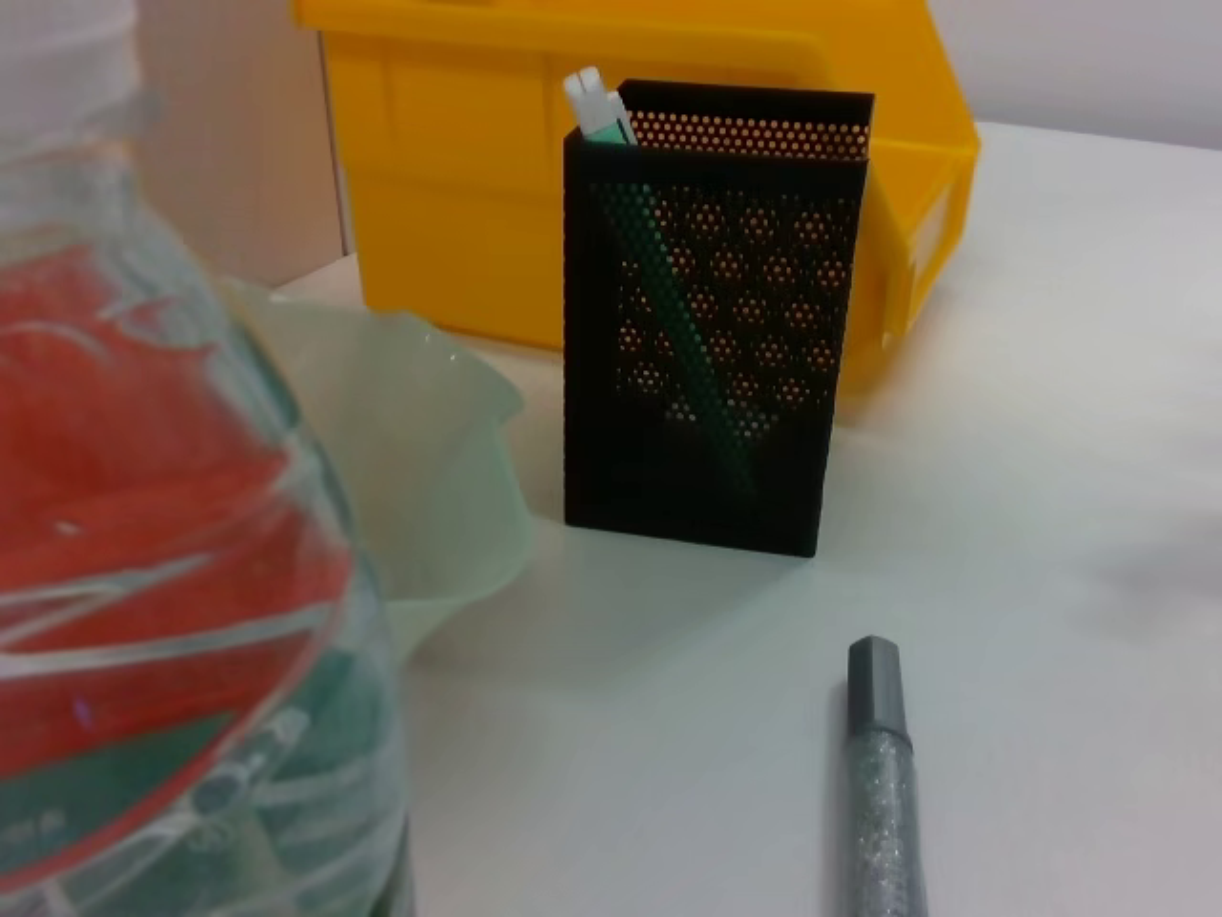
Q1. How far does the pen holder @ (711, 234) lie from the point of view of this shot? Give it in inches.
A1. roughly 11.1 inches

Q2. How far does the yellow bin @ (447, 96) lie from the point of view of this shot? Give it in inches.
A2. roughly 15.5 inches

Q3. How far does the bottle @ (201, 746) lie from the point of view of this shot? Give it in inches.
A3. roughly 3.8 inches

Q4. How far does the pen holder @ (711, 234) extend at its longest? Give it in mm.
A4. roughly 128 millimeters

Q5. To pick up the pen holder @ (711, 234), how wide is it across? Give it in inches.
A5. roughly 2.8 inches

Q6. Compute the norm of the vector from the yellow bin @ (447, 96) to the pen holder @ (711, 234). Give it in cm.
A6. roughly 15.3 centimeters

